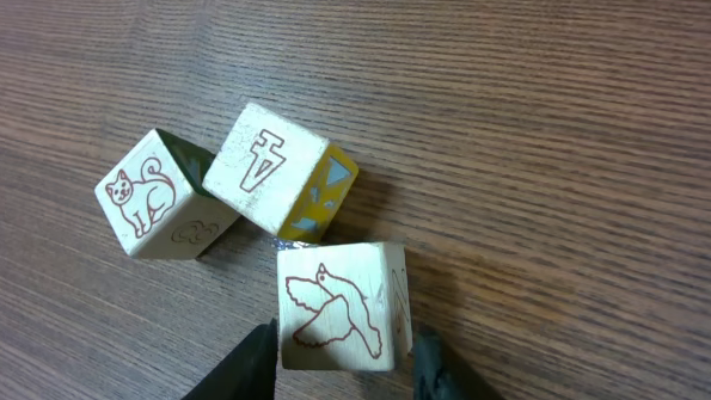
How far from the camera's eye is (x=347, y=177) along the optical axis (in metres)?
0.12

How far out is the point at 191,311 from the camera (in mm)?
141

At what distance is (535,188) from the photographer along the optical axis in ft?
0.37

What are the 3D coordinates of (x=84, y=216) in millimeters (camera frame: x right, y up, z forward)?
(-118, -7, 164)

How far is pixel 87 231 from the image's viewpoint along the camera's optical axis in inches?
6.38

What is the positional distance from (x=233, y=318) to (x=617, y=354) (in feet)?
0.38

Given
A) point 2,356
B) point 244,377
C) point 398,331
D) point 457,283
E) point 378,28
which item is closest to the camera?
point 244,377

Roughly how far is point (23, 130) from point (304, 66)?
15.0cm

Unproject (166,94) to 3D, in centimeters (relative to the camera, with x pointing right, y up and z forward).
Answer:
(-8.0, 4.4, 16.1)

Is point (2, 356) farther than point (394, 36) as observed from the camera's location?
Yes

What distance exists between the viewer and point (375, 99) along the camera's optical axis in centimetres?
13.3

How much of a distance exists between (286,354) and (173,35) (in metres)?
0.14

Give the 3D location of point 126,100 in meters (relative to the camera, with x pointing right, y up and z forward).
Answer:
(-0.101, 0.044, 0.167)

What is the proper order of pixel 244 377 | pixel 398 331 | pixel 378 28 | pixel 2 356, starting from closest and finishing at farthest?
pixel 244 377 < pixel 398 331 < pixel 378 28 < pixel 2 356

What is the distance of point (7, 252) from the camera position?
17.4cm

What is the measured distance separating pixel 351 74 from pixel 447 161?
4.7 cm

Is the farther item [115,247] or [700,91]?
[115,247]

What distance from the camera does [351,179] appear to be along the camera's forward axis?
0.402 feet

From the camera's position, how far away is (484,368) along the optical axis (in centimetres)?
11.1

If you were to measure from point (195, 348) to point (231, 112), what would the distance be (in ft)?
0.29

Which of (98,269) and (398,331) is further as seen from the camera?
(98,269)

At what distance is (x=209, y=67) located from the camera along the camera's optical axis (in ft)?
0.51

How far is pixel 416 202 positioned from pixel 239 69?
0.289 ft
